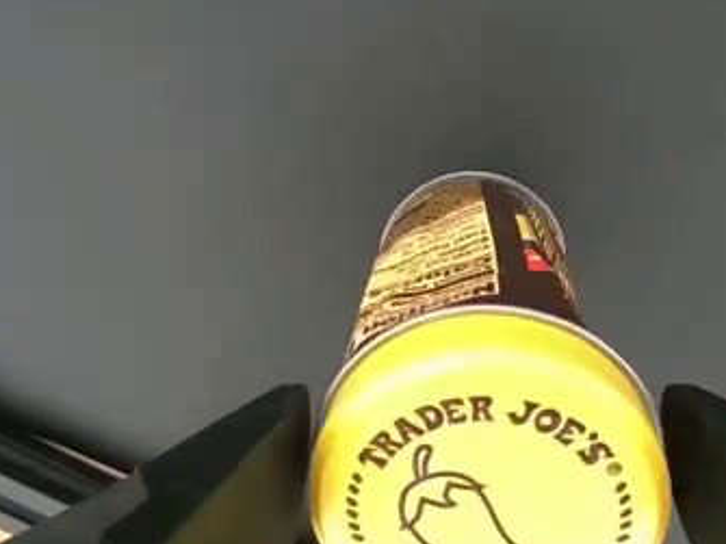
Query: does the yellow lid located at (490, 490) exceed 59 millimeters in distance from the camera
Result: yes
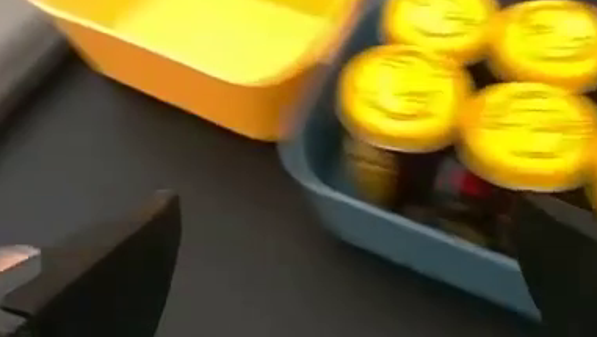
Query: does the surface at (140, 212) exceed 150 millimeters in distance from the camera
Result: no
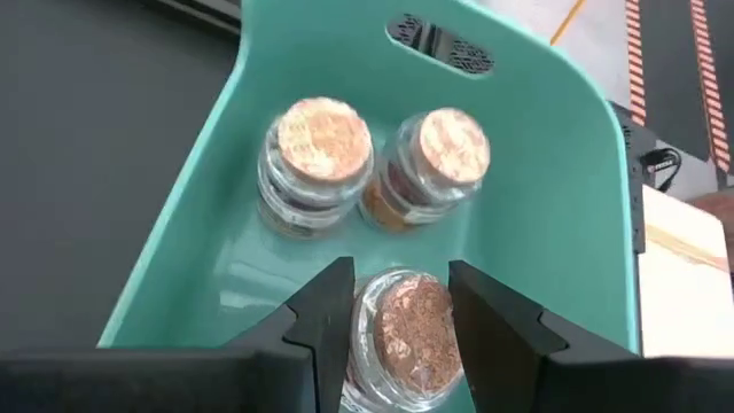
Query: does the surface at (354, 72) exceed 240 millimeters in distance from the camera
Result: no
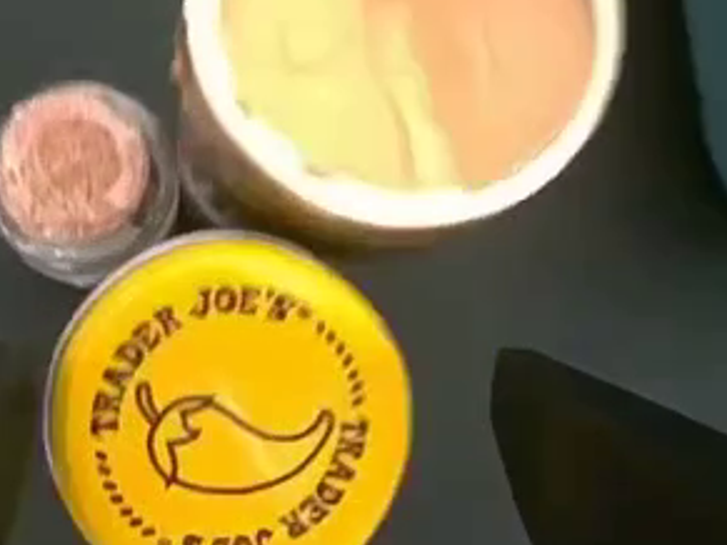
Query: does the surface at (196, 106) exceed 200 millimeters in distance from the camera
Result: no
